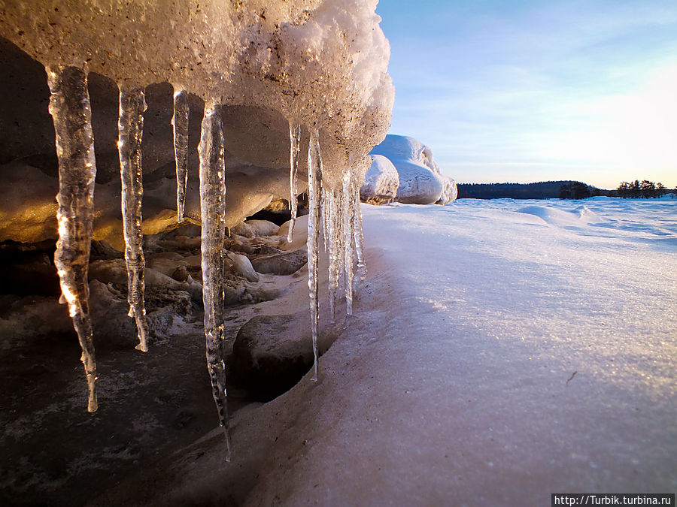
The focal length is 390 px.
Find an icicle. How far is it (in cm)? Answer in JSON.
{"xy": [213, 255], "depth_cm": 36.9}
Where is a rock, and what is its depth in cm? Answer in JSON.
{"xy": [271, 354], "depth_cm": 52.5}
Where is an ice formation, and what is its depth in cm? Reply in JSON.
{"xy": [133, 201], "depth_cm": 38.0}
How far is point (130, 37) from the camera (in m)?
0.314
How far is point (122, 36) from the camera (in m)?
0.312
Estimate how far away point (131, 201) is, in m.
0.380
